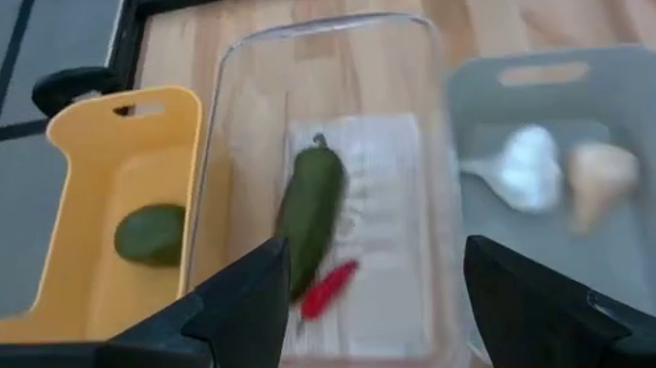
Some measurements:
I'd like the distance from the camera to pixel (297, 261). Measure in millimeters. Format: JSON -> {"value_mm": 316}
Checking: how far is the grey-blue basket at (570, 193) from my camera right now, in millimeters? Format: JSON -> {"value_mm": 308}
Estimate how far from the lens the orange basket at (110, 206) is. Measure in millimeters. Format: JSON -> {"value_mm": 397}
How far is it from the small red chili at (328, 289) over to the green cucumber at (308, 213), in millimeters? Format: JSON -> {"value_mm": 59}
In this picture, how far from the camera is pixel (128, 243), in millimeters? Format: JSON -> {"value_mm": 337}
Depth estimate for the small red chili at (328, 289), please. Measure in millimeters. Format: JSON -> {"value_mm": 319}
